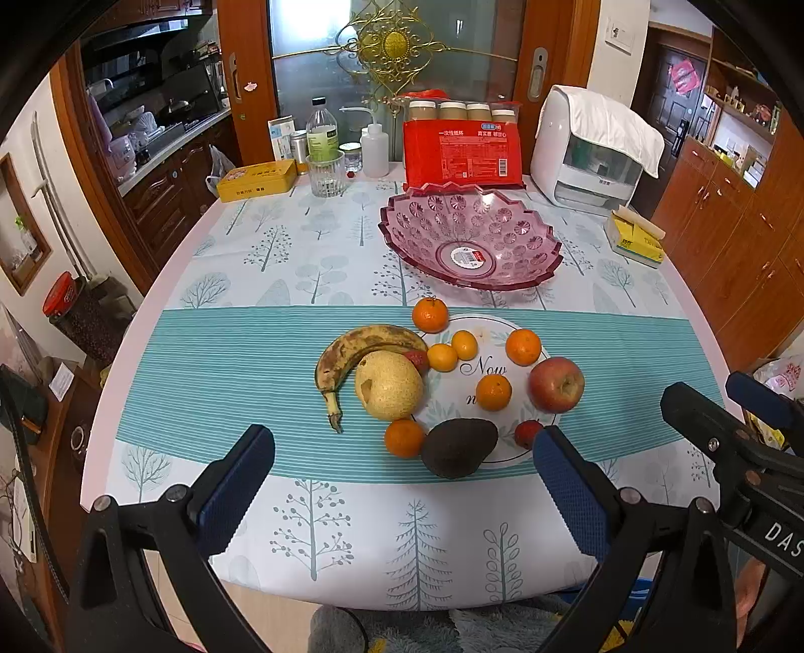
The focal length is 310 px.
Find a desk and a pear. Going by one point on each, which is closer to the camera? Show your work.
Desk: pixel (211, 351), depth ≈ 36.9 cm
Pear: pixel (390, 384), depth ≈ 28.1 cm
Depths: 28.1 < 36.9
Closer to the camera: pear
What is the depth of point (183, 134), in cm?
113.6
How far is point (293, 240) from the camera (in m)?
0.506
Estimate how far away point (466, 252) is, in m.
0.485
